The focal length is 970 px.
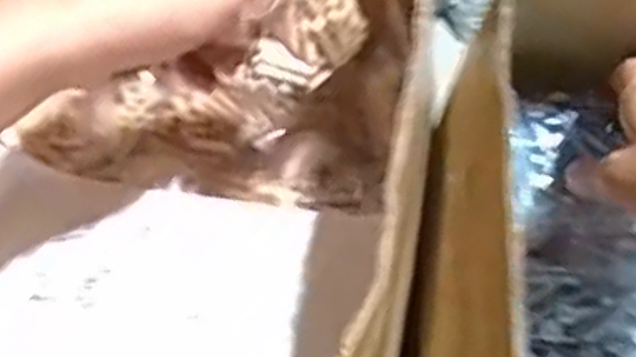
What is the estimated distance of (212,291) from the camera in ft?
1.608

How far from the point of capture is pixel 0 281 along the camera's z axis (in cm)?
50.3

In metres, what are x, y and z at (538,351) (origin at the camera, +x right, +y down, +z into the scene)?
(0.117, 0.092, 0.515)

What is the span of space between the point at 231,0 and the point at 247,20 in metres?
0.053

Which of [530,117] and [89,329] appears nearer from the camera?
[89,329]

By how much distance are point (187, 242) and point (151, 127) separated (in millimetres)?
116

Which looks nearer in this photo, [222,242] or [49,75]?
[49,75]

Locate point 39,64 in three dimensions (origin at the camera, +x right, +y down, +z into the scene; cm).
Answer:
(-10.7, -4.4, 37.3)

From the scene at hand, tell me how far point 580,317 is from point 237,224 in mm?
191

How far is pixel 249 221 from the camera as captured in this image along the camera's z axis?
1.711ft

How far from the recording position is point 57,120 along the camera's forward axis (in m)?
0.576

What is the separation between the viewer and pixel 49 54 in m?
0.377

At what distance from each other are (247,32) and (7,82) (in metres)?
0.144

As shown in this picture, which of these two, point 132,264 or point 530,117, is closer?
point 132,264

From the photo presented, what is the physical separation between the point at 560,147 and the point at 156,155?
0.243m

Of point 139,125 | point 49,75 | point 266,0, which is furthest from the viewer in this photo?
point 139,125

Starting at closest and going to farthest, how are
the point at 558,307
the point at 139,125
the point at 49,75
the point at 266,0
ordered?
the point at 49,75 → the point at 266,0 → the point at 558,307 → the point at 139,125

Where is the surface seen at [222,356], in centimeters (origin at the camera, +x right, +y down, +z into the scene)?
(-4.6, 8.6, 46.8)

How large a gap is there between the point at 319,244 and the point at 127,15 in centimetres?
15.9

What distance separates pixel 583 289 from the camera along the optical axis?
534mm

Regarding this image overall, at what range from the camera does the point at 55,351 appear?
484 mm

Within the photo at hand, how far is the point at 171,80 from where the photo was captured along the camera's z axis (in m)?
0.603

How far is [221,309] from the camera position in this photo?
482 millimetres
